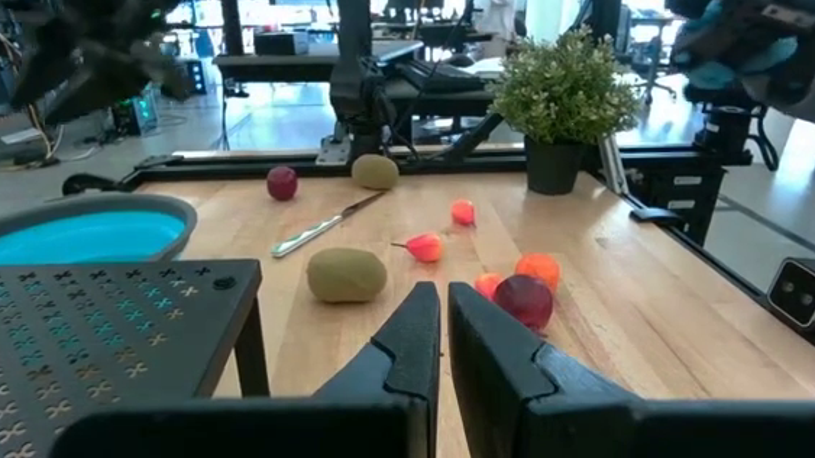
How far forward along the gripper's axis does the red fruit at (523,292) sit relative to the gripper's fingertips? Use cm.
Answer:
around 22.5 cm
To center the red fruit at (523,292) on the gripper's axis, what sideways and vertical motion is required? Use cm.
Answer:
8.7 cm to the right and 12.3 cm down
